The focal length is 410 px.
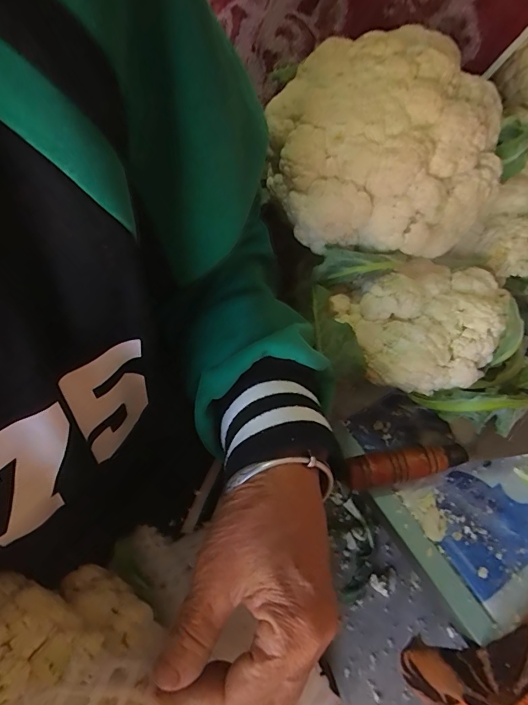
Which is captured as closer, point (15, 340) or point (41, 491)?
point (15, 340)

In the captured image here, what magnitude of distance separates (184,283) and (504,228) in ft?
0.928

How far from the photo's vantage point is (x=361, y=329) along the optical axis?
31.8 centimetres

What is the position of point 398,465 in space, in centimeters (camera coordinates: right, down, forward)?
(11.4, 9.6, 34.5)

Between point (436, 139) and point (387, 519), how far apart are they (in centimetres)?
29.9

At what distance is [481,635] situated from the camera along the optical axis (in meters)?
0.316

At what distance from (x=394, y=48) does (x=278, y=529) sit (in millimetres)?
318

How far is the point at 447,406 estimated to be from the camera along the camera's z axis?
1.046 feet

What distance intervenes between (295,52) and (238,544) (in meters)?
0.404

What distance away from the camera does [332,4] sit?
365mm

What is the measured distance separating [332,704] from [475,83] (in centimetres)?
41.9

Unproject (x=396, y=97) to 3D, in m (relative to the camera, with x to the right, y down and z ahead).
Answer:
(0.089, -0.172, 0.276)

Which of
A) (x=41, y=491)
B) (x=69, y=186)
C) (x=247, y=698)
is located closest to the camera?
(x=69, y=186)

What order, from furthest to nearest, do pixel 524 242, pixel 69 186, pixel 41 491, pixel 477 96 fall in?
pixel 524 242, pixel 477 96, pixel 41 491, pixel 69 186

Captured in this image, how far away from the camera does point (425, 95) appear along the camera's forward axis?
0.910 ft

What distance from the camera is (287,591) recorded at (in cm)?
17.8

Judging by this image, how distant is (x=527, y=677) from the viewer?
0.296 m

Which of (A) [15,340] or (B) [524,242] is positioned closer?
(A) [15,340]

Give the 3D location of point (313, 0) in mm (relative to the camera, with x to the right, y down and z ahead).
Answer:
(45, -319, 371)

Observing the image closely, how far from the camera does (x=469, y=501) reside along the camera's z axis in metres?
0.361

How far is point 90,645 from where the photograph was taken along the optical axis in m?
0.200

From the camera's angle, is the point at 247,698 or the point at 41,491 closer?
the point at 247,698

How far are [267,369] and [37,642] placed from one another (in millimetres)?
176
